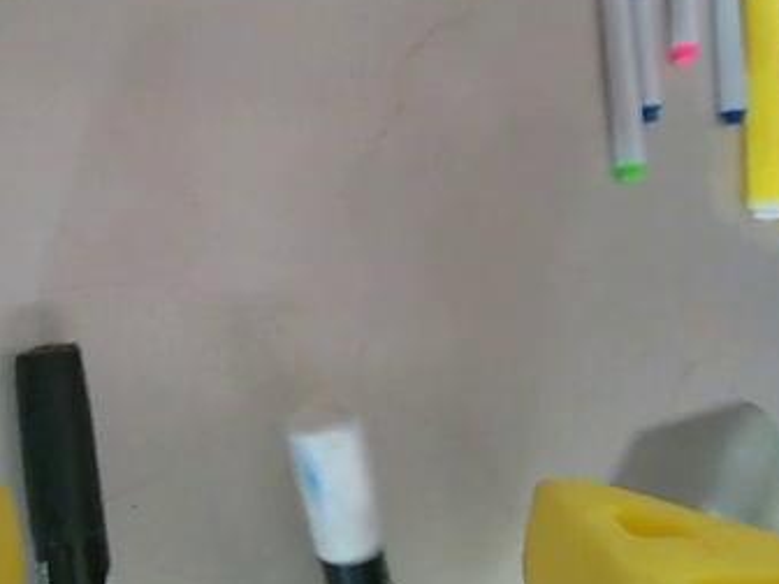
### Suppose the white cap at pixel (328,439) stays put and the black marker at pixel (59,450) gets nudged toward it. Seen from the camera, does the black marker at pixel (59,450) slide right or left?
right

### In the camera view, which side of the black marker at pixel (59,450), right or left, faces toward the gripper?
right

